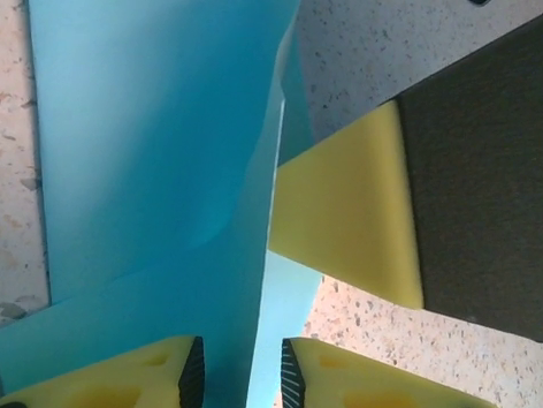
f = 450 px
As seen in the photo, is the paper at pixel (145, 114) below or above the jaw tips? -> above
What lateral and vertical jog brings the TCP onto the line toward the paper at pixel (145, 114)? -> 2.6cm left, then 3.8cm up
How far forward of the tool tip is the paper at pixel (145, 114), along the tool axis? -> 4.6cm
